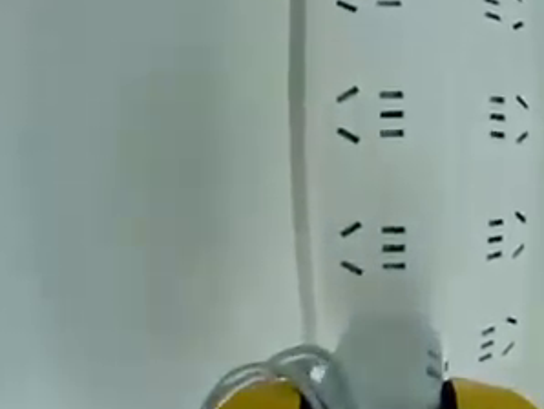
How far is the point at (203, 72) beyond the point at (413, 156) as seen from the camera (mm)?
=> 27
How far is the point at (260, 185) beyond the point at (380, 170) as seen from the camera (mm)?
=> 29
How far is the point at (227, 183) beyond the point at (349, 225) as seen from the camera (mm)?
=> 22
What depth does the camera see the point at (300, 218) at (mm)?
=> 153
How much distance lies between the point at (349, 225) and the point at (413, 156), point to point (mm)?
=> 32
